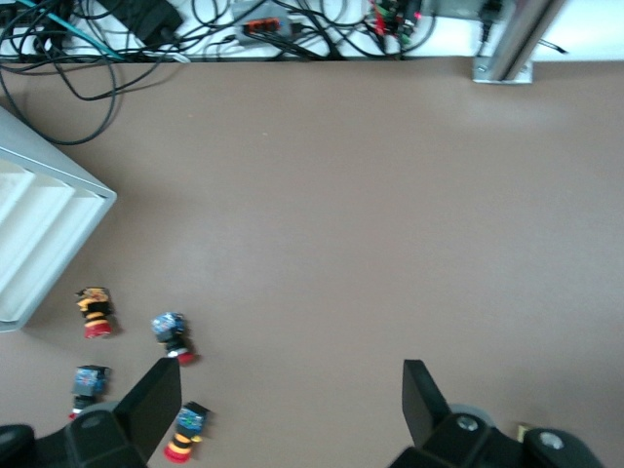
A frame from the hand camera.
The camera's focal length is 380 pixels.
The distance from the camera to the spot at (210,33) comes out to 0.653 m.
Measured point to point, the spot at (210,33) and the spot at (218,414) are 0.628 m apart.
The spot at (325,106) sits deeper in the scene than the spot at (581,244), by 0.088 m.
Between the spot at (506,445) and the spot at (439,270), the distance is 0.456 m.
The camera sees the spot at (506,445) at a depth of 0.102 m.
The estimated depth of the spot at (218,414) from the camera is 0.560 m.
